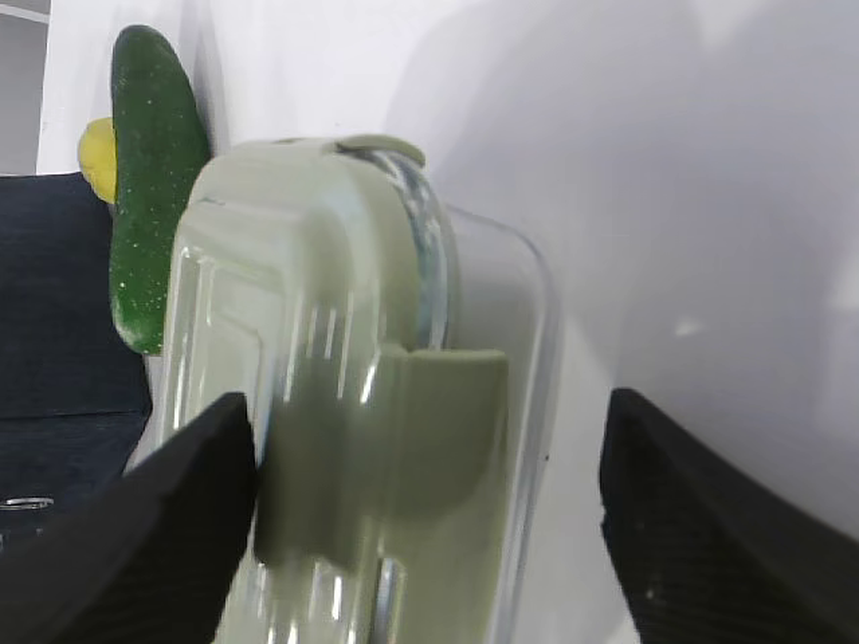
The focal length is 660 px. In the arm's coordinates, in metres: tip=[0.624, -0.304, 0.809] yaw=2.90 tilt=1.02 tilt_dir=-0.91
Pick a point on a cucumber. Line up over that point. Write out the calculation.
Cucumber: pixel (153, 187)
Where the gripper would land: (426, 435)
Offset right in the image ≈ -0.203 m
Offset up in the image ≈ 0.097 m
Image right, in the arm's axes = (cos(yaw), sin(yaw)) = (cos(2.90), sin(2.90)) = (-0.971, 0.239)
Image up, in the arm's axes = (-sin(yaw), cos(yaw)) = (-0.239, -0.971)
Move = offset right * image right + offset up * image up = -0.203 * (-0.971, 0.239) + 0.097 * (-0.239, -0.971) = (0.174, -0.143) m
Goal = tip + move = (0.624, -0.304) + (0.174, -0.143) = (0.798, -0.447) m
Length of the move = sqrt(0.174^2 + (-0.143)^2) = 0.225 m
Lined up before the move (within 0.02 m)? 0.225 >= 0.02, so no
